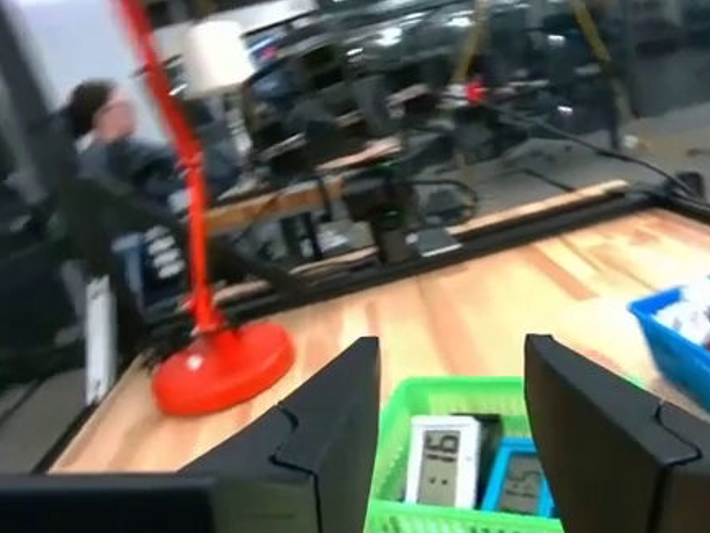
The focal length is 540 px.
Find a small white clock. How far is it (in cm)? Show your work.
Pixel: (445, 435)
Opposite edges: (410, 458), (478, 463)
Size in pixels = sqrt((478 - 410)^2 + (463 - 458)^2) = 68 px
Physical size ≈ 3.8 cm
Distance from the camera = focal length * physical size / size in pixels = 540 * 3.8 / 68 = 30.2 cm
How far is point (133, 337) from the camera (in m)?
0.680
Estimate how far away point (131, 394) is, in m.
0.582
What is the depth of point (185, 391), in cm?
50.6
